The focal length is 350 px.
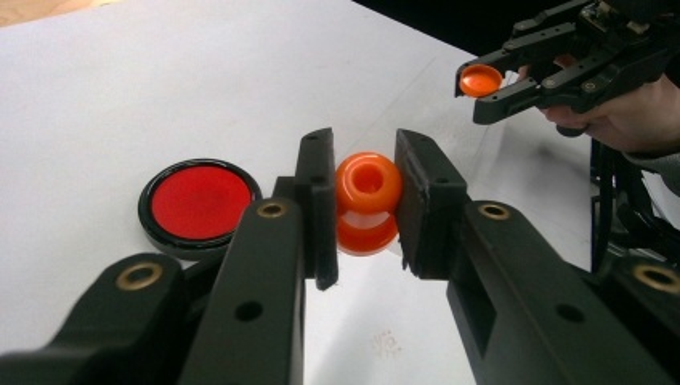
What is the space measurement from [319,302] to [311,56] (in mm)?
270

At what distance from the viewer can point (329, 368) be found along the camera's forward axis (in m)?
0.170

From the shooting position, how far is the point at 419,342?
18.8cm

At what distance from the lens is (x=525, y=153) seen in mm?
336

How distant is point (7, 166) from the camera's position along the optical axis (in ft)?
0.670

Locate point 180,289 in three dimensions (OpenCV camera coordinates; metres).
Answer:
(-0.028, 0.017, 0.061)

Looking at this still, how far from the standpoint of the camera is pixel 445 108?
0.359 m

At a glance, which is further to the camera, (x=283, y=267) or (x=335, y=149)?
(x=335, y=149)

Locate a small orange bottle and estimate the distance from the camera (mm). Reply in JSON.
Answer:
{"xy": [366, 199], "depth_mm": 98}

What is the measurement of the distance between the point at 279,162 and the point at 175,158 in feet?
0.231

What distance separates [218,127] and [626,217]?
86.3 centimetres

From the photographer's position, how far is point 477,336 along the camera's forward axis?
71mm

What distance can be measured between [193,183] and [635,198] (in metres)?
0.899

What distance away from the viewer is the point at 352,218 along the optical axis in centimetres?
10.2

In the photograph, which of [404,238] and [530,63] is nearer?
[404,238]

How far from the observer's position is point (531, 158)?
0.333 metres

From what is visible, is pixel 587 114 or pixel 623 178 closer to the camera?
pixel 587 114

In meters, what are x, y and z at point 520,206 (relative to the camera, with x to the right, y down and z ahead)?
(0.147, 0.011, 0.283)
